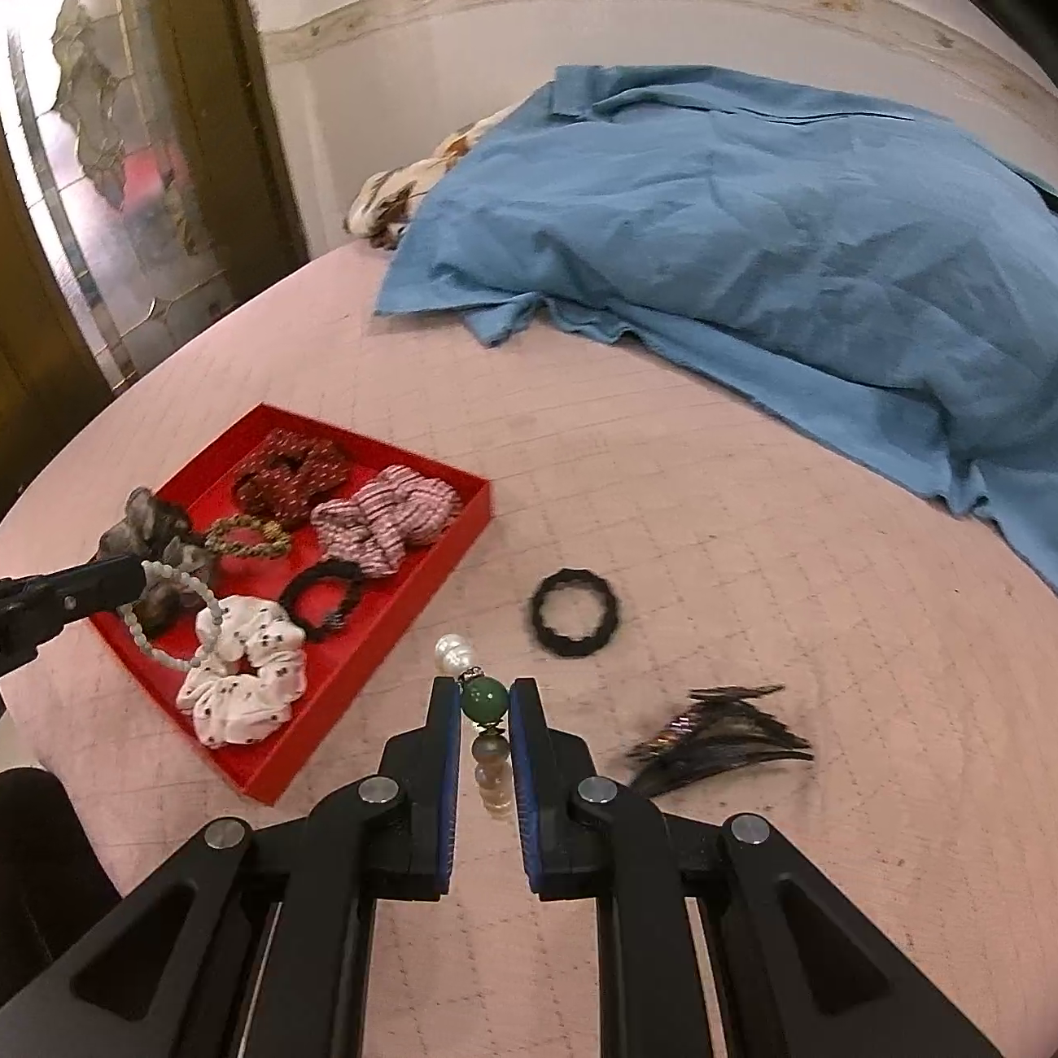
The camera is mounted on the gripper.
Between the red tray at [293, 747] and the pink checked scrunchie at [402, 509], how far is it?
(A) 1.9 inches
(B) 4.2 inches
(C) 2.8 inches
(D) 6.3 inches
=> D
